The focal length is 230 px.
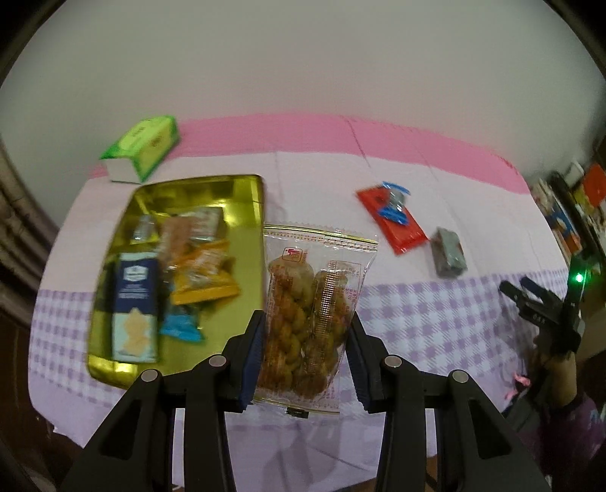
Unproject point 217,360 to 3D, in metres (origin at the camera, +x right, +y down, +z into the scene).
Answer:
(-0.031, 0.038, 0.074)

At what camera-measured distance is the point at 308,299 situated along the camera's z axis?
0.329ft

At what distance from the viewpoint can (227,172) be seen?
12.84 inches

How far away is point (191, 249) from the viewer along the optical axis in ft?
0.799

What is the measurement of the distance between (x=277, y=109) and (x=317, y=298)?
1.532ft

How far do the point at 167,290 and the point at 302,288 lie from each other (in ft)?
0.607

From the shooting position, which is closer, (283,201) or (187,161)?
(283,201)

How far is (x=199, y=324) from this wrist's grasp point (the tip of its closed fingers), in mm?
133

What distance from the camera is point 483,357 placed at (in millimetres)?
206

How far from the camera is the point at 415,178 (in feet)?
1.205

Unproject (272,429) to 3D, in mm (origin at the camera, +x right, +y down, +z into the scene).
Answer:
(-28, 153, 163)

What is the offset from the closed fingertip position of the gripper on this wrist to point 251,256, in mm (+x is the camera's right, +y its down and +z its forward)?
(-58, -35, 124)

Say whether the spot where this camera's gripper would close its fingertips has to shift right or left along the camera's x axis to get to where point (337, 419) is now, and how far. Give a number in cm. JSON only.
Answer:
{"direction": "right", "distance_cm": 3.0}

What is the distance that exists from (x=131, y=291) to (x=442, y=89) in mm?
686

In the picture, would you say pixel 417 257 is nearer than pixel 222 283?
No

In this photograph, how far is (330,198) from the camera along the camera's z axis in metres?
0.313

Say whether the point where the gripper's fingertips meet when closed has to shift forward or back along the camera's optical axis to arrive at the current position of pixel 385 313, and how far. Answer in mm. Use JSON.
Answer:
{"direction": "forward", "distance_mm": 100}

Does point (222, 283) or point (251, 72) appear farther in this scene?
point (251, 72)

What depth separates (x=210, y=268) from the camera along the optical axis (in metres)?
0.209

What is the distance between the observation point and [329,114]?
444mm

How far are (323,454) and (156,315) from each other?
207mm

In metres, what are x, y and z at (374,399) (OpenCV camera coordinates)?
(0.022, 0.045, 0.061)

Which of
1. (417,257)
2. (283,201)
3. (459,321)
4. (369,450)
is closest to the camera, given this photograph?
(369,450)

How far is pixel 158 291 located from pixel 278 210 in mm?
174

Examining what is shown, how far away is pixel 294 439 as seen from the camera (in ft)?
0.523

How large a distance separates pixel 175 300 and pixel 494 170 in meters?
0.753

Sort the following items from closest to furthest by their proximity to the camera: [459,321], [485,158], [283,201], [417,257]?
[459,321] < [417,257] < [283,201] < [485,158]
